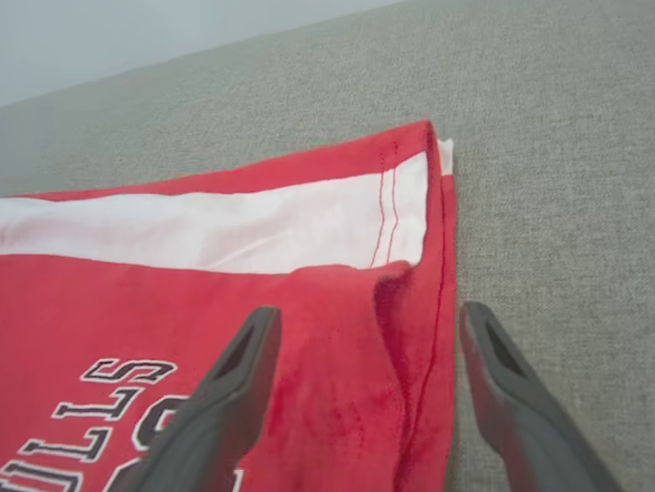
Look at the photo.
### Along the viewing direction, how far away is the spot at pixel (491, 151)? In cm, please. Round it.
Roughly 18 cm from the viewpoint.

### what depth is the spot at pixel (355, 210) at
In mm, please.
Estimated at 185 mm.

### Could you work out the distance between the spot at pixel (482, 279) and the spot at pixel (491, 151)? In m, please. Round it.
I'd say 0.06 m.

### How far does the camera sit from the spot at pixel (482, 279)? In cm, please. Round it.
Close to 15 cm.

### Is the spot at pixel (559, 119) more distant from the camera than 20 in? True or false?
false

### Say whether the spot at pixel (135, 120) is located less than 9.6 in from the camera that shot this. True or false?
false

